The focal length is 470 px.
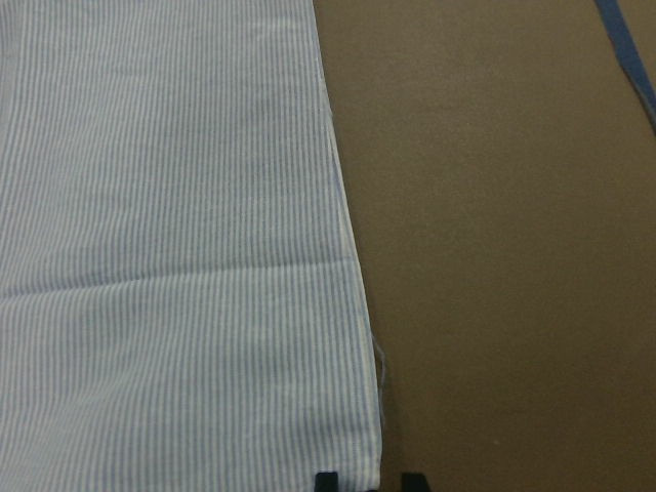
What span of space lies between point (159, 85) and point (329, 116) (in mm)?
87

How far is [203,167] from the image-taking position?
0.693 feet

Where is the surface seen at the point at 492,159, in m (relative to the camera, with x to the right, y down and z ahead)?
(0.069, -0.036, 0.199)

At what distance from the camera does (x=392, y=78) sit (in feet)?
0.722

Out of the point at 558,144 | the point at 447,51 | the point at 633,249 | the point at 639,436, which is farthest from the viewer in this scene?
the point at 447,51

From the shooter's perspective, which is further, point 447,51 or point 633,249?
point 447,51

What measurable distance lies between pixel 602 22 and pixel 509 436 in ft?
0.628

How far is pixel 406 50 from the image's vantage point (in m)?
0.226

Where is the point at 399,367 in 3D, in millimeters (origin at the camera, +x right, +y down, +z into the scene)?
(25, 44, 170)

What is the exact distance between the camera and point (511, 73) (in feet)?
0.704

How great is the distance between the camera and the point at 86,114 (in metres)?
0.229

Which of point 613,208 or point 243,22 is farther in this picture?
point 243,22

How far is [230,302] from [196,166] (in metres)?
0.067

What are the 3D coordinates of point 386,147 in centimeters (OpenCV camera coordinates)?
(2.5, -4.2, 20.6)

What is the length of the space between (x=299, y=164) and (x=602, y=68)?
0.142 metres

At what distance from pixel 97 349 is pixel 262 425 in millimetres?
73

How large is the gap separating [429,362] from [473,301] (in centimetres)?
2.8

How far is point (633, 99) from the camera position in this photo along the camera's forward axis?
0.666 feet

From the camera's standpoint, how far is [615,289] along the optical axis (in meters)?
0.173

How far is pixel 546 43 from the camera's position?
0.219 meters

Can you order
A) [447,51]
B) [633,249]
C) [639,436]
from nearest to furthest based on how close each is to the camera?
[639,436] → [633,249] → [447,51]

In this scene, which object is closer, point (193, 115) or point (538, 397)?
point (538, 397)

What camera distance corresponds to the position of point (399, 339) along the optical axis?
6.85 inches
